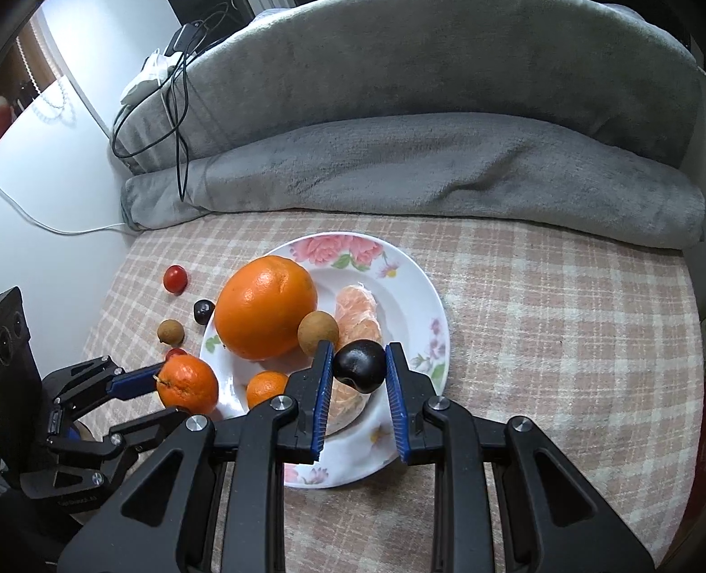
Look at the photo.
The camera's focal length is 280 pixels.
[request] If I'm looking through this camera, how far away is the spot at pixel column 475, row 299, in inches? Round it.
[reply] The camera is 7 inches from the spot at pixel column 475, row 299.
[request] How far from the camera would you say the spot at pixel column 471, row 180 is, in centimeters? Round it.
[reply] 20 centimeters.
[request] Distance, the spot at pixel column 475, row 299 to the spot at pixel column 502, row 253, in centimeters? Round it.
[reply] That's roughly 5 centimeters.
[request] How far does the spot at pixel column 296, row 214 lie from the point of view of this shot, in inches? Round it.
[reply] It's roughly 11 inches from the lens.
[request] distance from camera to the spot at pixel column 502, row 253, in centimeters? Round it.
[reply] I'd say 20 centimeters.
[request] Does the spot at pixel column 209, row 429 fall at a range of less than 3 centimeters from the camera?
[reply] No.
